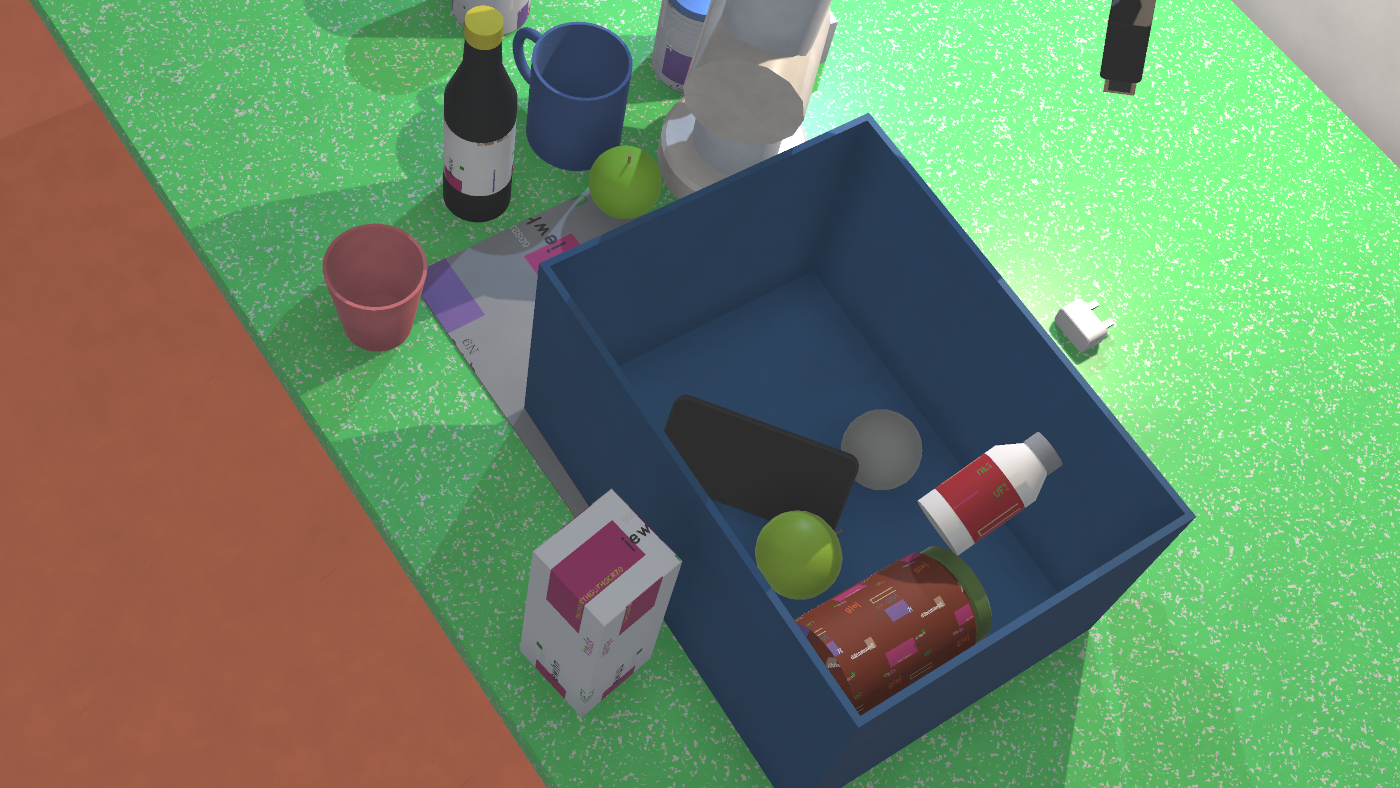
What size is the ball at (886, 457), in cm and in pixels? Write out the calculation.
Actual size ≈ 6.5 cm
Edge pixels: (866, 412), (899, 485)
Size in the image = √((899 − 866)² + (485 − 412)²) = 80 px
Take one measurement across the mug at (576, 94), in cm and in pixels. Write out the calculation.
Actual size ≈ 13.0 cm
Edge pixels: (568, 22), (585, 169)
Size in the image = √((585 − 568)² + (169 − 22)²) = 148 px
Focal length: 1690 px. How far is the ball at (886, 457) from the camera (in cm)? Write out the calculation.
Distance = focal length × actual size / size in the image = 1690 × 6.5 / 80 = 137.3 cm
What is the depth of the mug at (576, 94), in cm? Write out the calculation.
Distance = focal length × actual size / size in the image = 1690 × 13.0 / 148 = 148.4 cm
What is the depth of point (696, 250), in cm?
133.3
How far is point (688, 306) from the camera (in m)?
1.41
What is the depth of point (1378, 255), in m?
1.61
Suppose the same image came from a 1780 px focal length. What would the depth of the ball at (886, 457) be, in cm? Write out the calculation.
Distance = focal length × actual size / size in the image = 1780 × 6.5 / 80 = 144.6 cm
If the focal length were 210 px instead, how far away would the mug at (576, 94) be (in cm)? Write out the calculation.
Distance = focal length × actual size / size in the image = 210 × 13.0 / 148 = 18.4 cm
